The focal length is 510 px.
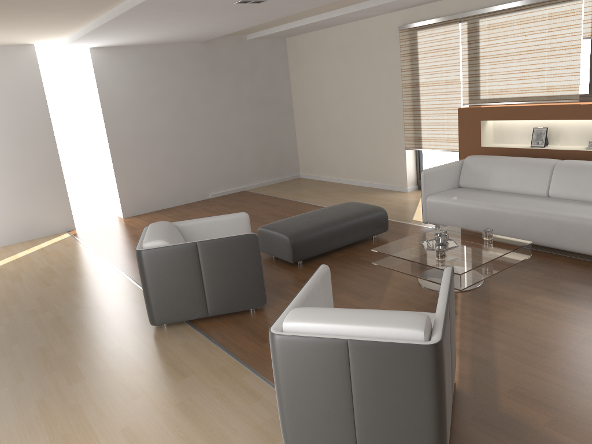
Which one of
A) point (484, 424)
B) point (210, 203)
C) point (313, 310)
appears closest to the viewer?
point (313, 310)

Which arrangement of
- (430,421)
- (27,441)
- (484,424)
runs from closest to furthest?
(430,421) < (484,424) < (27,441)

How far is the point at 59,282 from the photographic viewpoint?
5.28 metres

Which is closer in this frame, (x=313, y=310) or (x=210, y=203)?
(x=313, y=310)

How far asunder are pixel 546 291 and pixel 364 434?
231 cm

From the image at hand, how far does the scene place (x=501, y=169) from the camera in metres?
5.46

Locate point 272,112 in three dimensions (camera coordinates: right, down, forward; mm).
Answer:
(-418, -1957, 9159)

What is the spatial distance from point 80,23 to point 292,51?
4182 millimetres

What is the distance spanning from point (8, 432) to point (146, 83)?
596 centimetres

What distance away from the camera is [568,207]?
462 cm

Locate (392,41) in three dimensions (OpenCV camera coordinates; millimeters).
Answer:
(1347, -2506, 7134)

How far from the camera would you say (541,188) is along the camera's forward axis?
509 centimetres

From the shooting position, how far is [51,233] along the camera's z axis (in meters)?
7.33

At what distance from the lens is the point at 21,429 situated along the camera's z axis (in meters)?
2.88

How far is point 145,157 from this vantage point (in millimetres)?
7958

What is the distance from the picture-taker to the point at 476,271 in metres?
3.92

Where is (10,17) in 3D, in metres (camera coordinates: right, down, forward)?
(-2.68, -1.92, 4.81)

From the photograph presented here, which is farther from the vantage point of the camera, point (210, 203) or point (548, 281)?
point (210, 203)

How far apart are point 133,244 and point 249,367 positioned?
362cm

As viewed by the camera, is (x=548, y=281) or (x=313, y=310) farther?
(x=548, y=281)

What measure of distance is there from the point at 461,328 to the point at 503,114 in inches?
134

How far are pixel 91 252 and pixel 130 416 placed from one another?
375 cm

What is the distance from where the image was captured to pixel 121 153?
7.73m
